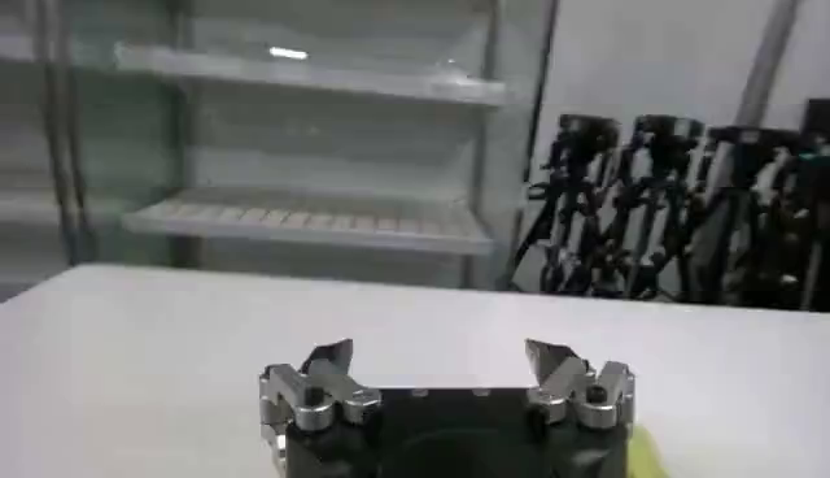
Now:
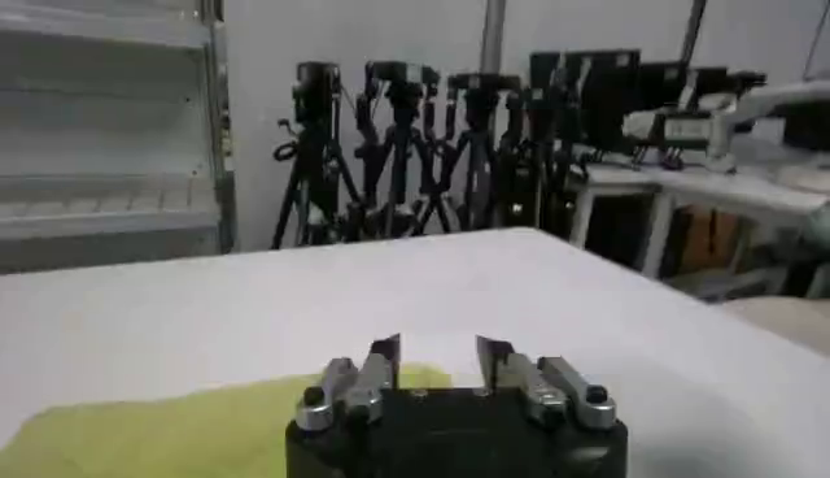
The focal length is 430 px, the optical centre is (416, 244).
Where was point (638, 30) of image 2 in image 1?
out of view
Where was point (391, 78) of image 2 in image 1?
[656, 131]
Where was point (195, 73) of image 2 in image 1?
[471, 119]
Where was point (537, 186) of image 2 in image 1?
[811, 256]
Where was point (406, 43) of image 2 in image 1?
[658, 90]
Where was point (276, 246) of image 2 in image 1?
[510, 279]
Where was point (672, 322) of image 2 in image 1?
out of view
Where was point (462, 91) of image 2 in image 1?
[725, 144]
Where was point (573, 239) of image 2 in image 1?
out of view
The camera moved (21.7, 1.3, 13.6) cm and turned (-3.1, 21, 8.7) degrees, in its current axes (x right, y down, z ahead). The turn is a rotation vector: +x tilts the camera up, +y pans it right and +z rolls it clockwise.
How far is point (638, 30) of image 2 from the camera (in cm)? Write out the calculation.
Same point in image 1: out of view, so can't triangulate
Depth ≈ 208.0 cm
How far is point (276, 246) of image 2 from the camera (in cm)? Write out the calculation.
Same point in image 1: (510, 279)
Lens distortion: small
Corrected for the turn = (510, 279) rotated by (3.1, -21, -8.7) degrees = (353, 253)
Disparity in x = 353 - 276 = 77 px
Pixels from centre = 353 - 416 = -63 px
Depth = (focal length * move right - pixels from centre * move ahead) / disparity = (430 * 21.7 - (-63) * 13.6) / 77 = (9331 - (-856.8)) / 77 = 10187.8 / 77 = 132.3 cm
